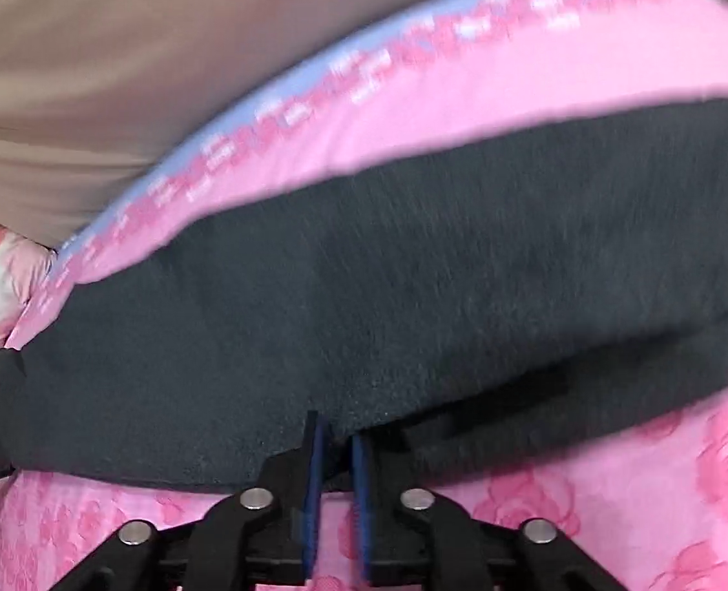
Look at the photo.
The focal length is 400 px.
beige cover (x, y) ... (81, 61)
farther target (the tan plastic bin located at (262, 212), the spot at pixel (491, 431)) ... not found
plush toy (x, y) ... no plush toy visible
